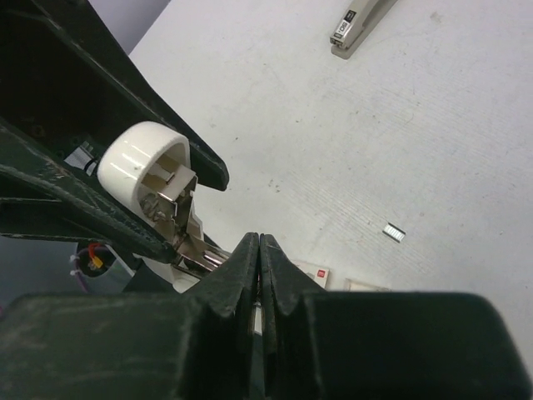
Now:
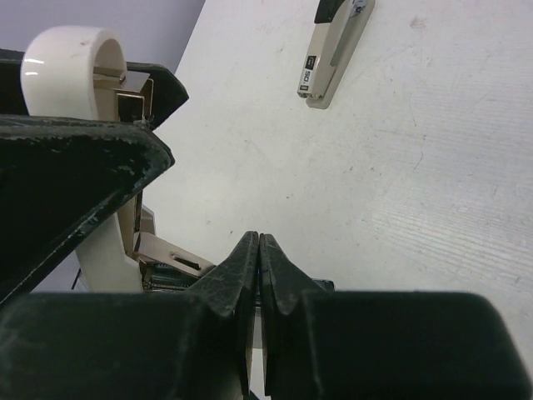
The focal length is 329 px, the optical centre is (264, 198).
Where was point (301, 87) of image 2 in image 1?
[335, 34]
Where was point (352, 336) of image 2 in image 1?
on the gripper
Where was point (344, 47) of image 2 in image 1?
[375, 13]
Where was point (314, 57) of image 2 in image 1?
[354, 12]
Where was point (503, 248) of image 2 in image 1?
[448, 188]
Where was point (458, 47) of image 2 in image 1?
[459, 46]
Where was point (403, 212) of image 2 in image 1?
[389, 152]
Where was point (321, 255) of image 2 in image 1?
[318, 171]
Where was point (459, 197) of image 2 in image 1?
[430, 151]
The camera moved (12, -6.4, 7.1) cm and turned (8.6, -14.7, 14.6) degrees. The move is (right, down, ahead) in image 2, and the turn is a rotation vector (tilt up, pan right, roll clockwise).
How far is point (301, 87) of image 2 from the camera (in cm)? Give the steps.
In image 1: (335, 34)
Lens distortion: small
Corrected for the turn = (335, 34) rotated by (-8.6, 14.7, -14.6) degrees = (382, 59)
Disparity in x = 382 - 301 = 81 px
Pixels from centre = 382 - 264 = 118 px
Depth = (focal length × move right - pixels from centre × move ahead) / disparity = (329 × 12 - 118 × 7.1) / 81 = (3948 - 837.8) / 81 = 3110.2 / 81 = 38.4 cm
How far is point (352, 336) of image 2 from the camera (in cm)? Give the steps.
In image 1: it moves with the camera, so can't triangulate
Depth ≈ 3.1 cm
